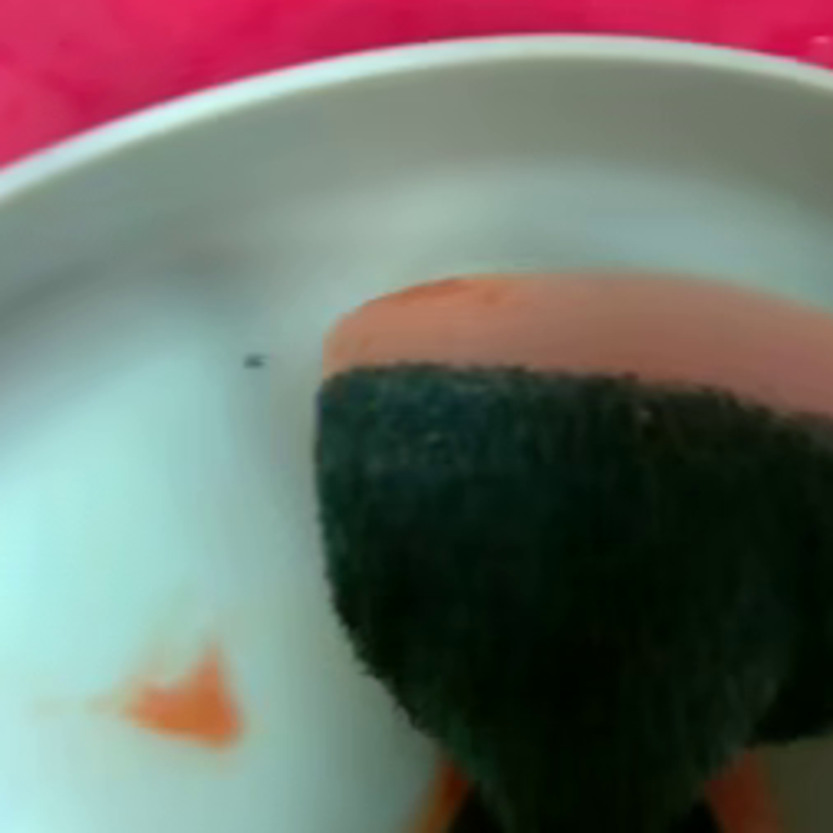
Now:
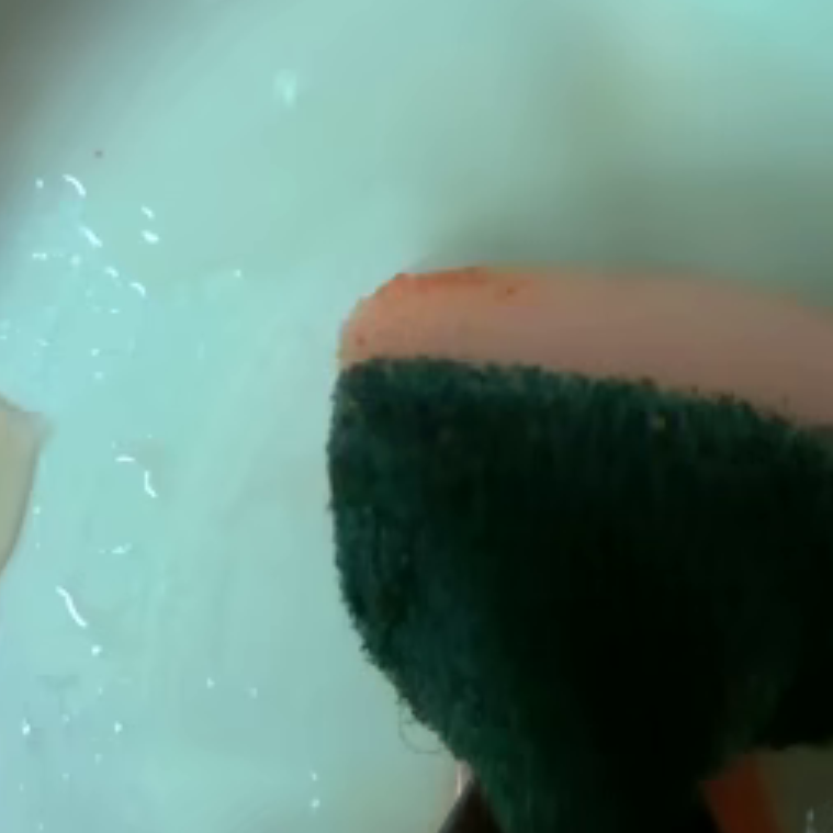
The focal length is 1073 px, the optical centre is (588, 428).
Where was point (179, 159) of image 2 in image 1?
out of view
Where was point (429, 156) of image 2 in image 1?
[134, 644]
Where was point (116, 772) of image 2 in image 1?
out of view
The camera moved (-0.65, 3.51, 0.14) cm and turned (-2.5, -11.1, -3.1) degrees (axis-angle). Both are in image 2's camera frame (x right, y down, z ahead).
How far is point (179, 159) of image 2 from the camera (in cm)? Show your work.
Same point in image 1: out of view, so can't triangulate
Depth ≈ 8.8 cm
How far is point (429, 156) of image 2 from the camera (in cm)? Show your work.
Same point in image 1: (134, 644)
Lens distortion: small
Without the rotation = (134, 644) rotated by (2.5, 11.1, 3.1) degrees = (357, 566)
Disparity in y = 566 − 156 = 410 px
Pixels from centre = 566 − 428 = 138 px
Depth = (focal length × move down − pixels from centre × move ahead) / disparity = (1073 × 3.51 − 138 × 0.14) / 410 = (3766.23 − 19.32) / 410 = 3746.91 / 410 = 9.1 cm
